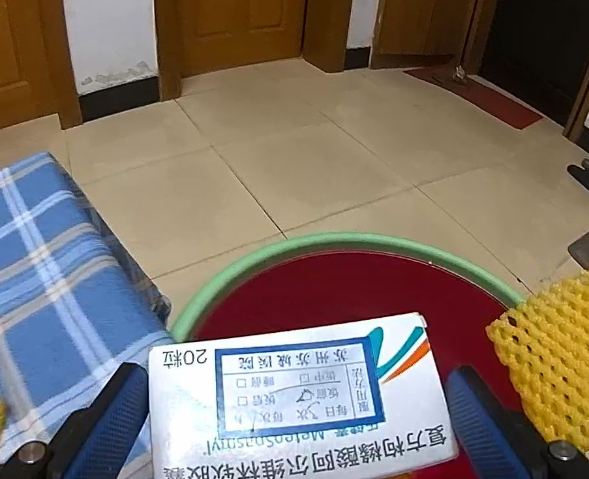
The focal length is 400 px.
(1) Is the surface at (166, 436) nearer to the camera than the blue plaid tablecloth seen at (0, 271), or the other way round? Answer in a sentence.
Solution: Looking at the blue plaid tablecloth seen at (0, 271) and the surface at (166, 436), the camera sits closer to the surface at (166, 436).
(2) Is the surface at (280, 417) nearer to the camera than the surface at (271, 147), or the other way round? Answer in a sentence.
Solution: Looking at the surface at (271, 147) and the surface at (280, 417), the camera sits closer to the surface at (280, 417).
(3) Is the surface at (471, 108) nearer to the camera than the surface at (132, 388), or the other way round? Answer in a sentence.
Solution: Looking at the surface at (132, 388) and the surface at (471, 108), the camera sits closer to the surface at (132, 388).
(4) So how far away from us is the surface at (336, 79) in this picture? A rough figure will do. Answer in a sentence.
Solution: The distance between the camera and the surface at (336, 79) comes out to 1922 mm.
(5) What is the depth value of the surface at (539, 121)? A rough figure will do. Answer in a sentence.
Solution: The z-distance from the camera to the surface at (539, 121) is 1911 mm.
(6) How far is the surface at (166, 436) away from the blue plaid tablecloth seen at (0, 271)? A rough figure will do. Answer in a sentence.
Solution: The blue plaid tablecloth seen at (0, 271) lies at a distance from the surface at (166, 436) of about 188 mm.
